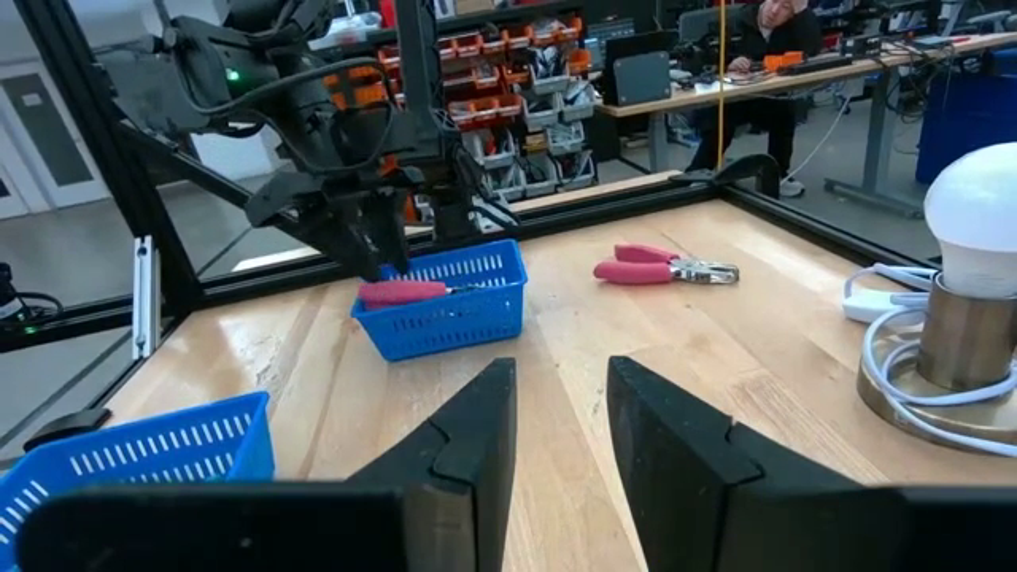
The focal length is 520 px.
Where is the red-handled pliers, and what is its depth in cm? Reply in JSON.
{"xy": [644, 264], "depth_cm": 51.6}
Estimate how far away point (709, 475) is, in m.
0.062
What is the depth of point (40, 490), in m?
0.320
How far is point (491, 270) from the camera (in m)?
0.538
